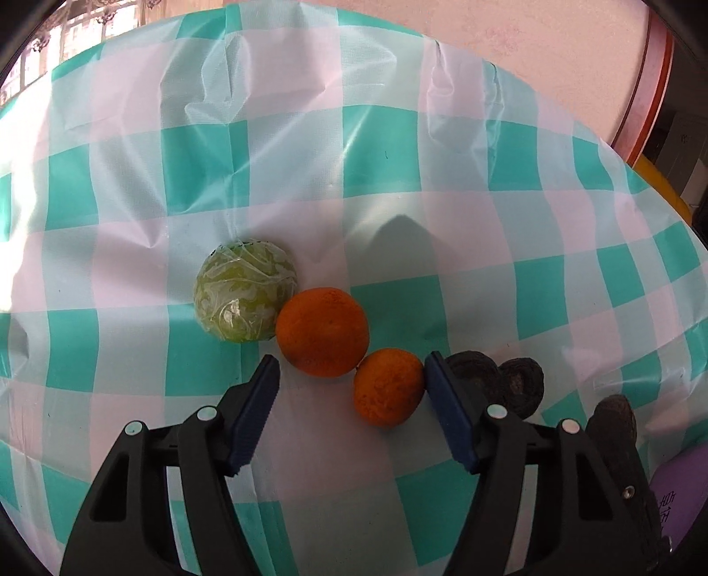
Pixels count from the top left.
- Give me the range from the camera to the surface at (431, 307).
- Roughly 16.2 cm.
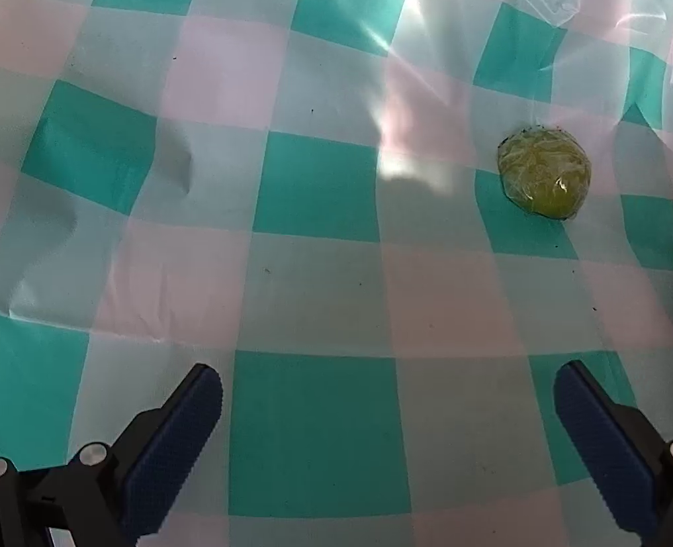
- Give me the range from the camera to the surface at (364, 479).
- Roughly 11.7 cm.
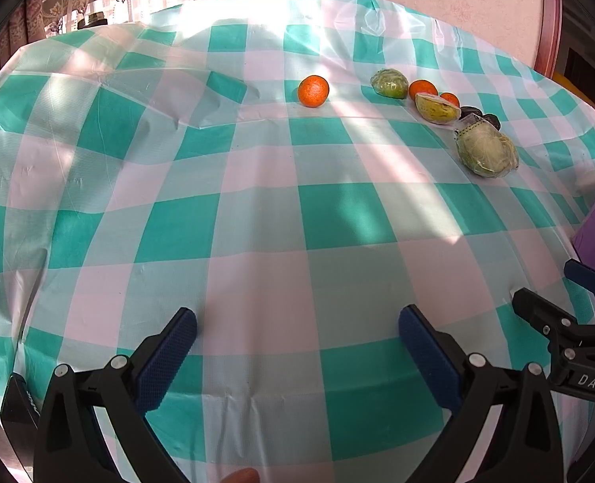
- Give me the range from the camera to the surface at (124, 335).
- Roughly 10.5 cm.
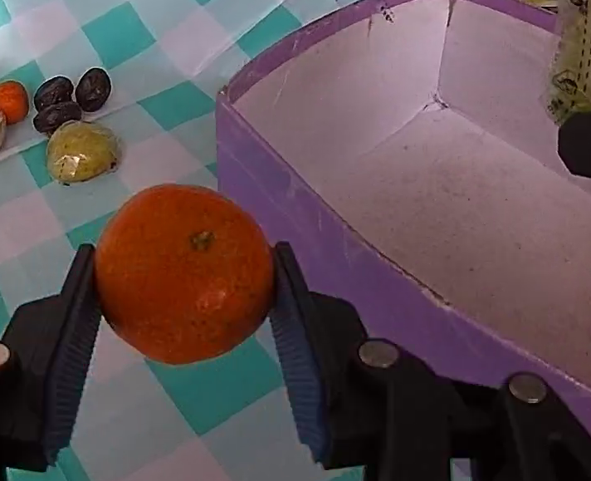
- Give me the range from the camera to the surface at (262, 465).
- Roughly 23.3 cm.
